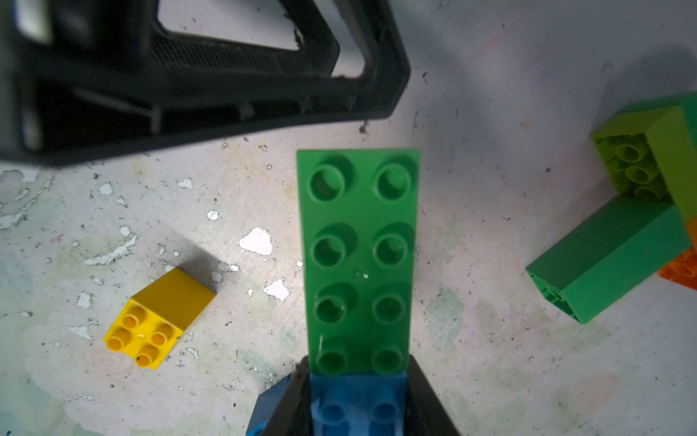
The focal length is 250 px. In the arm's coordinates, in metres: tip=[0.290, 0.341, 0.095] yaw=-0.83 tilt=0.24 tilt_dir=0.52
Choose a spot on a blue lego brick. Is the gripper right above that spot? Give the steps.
Blue lego brick: at (357, 406)
Where the gripper would land: (353, 366)
Offset right in the picture ~ 0.001 m
Offset up in the picture ~ 0.002 m
Picture right, in the arm's axes = (cos(yaw), sin(yaw)) = (cos(-0.83), sin(-0.83)) = (0.675, -0.738)
Picture up, in the arm's axes = (-sin(yaw), cos(yaw)) = (0.738, 0.675)
Move = offset right * picture right + offset up * picture up = 0.001 * (0.675, -0.738) + 0.002 * (0.738, 0.675) = (0.002, 0.001) m
Goal = tip + move = (0.290, 0.341) + (0.002, 0.001) = (0.292, 0.342) m
Length of the move = sqrt(0.002**2 + 0.001**2) = 0.002 m
Lined up (within 0.02 m)? 0.002 < 0.02, so yes
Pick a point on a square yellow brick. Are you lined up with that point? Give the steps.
Square yellow brick: at (156, 317)
Where the gripper would land: (353, 366)
Offset right in the picture ~ -0.105 m
Offset up in the picture ~ -0.005 m (as if seen from straight overhead; perspective puts the point's pixel above the landing spot)
Picture right, in the arm's axes = (cos(yaw), sin(yaw)) = (cos(-0.83), sin(-0.83)) = (0.675, -0.738)
Picture up, in the arm's axes = (-sin(yaw), cos(yaw)) = (0.738, 0.675)
Move = offset right * picture right + offset up * picture up = -0.105 * (0.675, -0.738) + (-0.005) * (0.738, 0.675) = (-0.075, 0.074) m
Goal = tip + move = (0.290, 0.341) + (-0.075, 0.074) = (0.215, 0.415) m
Length of the move = sqrt((-0.075)**2 + 0.074**2) = 0.105 m
Lined up (within 0.02 m)? 0.105 >= 0.02, so no
